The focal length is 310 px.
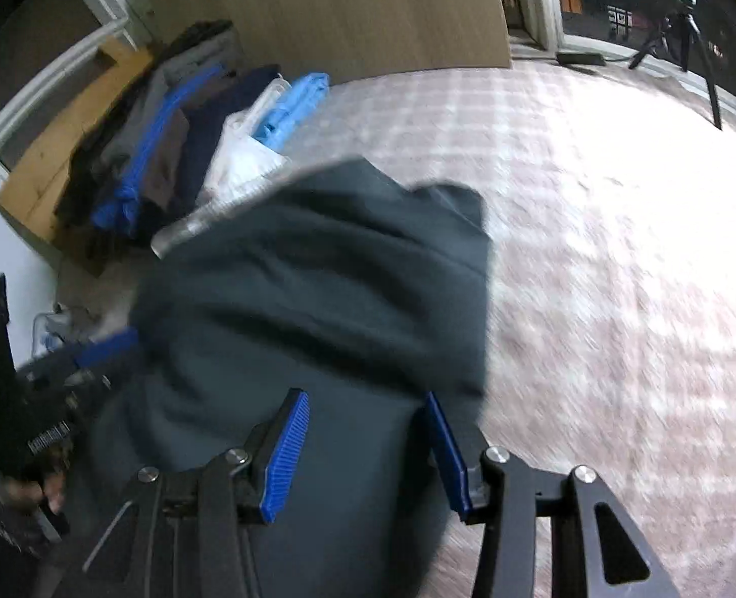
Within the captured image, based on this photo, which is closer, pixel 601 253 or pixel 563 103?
pixel 601 253

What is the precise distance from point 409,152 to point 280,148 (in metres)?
0.148

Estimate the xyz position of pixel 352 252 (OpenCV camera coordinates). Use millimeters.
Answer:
(-7, -21, 143)

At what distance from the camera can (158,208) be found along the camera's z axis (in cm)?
21.4

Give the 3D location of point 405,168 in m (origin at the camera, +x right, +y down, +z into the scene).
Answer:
(0.029, -0.101, 0.225)

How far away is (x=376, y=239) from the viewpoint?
0.460 feet

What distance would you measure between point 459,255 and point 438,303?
28mm

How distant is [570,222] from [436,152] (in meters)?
0.119

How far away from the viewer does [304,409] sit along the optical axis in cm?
11.2

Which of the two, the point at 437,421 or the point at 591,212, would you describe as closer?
the point at 437,421

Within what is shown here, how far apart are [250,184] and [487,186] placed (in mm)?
207

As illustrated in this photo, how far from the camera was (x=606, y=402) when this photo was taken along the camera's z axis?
0.105m

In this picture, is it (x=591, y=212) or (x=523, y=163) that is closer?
(x=591, y=212)

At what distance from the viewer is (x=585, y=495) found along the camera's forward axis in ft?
0.167

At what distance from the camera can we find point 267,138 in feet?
0.923

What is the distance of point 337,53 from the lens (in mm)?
328

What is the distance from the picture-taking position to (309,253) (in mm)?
151
